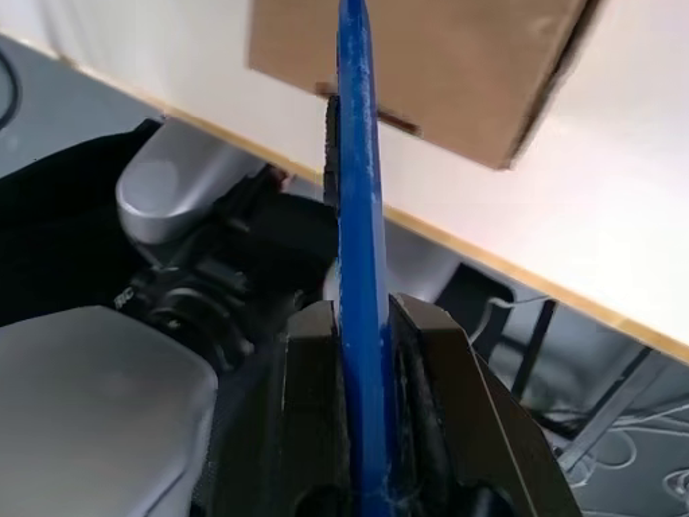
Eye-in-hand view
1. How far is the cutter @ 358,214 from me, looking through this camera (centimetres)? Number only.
8.2
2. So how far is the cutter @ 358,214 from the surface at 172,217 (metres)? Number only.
0.388
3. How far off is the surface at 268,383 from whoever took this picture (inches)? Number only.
2.6
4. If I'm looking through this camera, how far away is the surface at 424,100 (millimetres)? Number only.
159
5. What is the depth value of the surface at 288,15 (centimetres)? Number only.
16.2
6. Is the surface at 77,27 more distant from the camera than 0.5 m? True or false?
false
